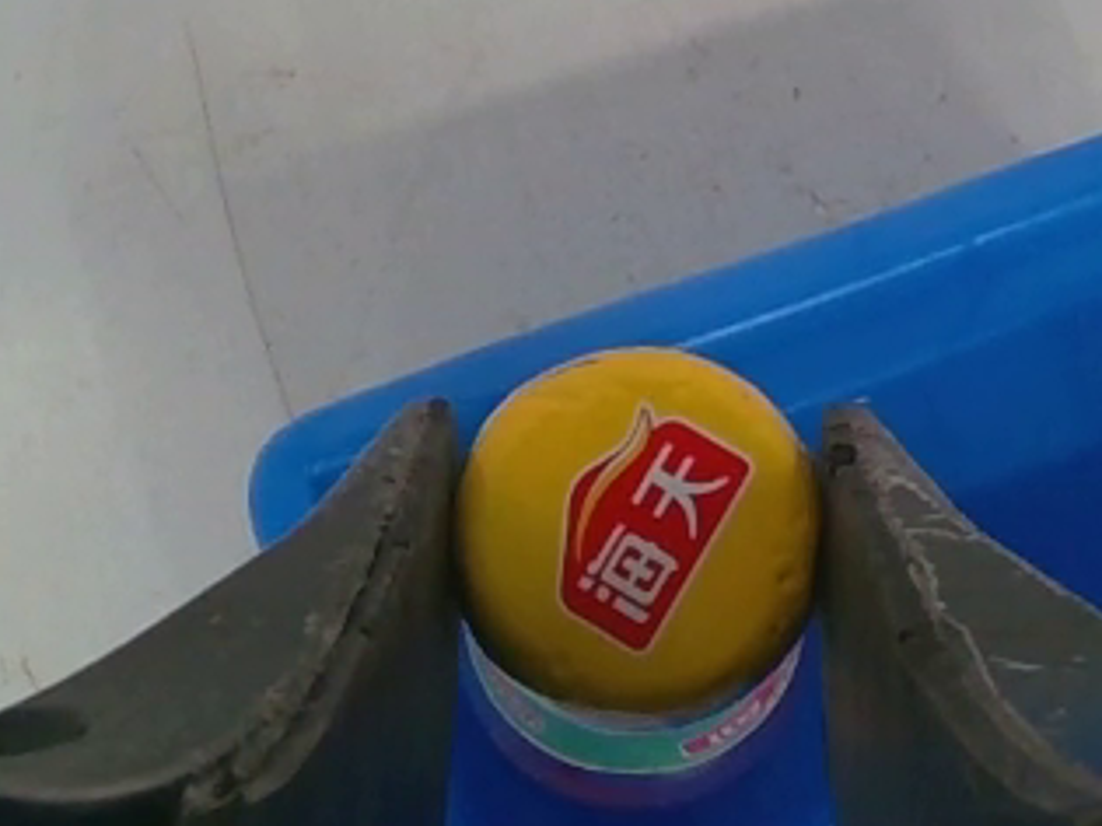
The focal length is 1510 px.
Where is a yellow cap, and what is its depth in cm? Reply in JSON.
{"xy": [638, 491], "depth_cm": 13.0}
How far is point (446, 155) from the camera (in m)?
0.353
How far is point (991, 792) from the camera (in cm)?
6.6
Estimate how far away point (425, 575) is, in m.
0.108
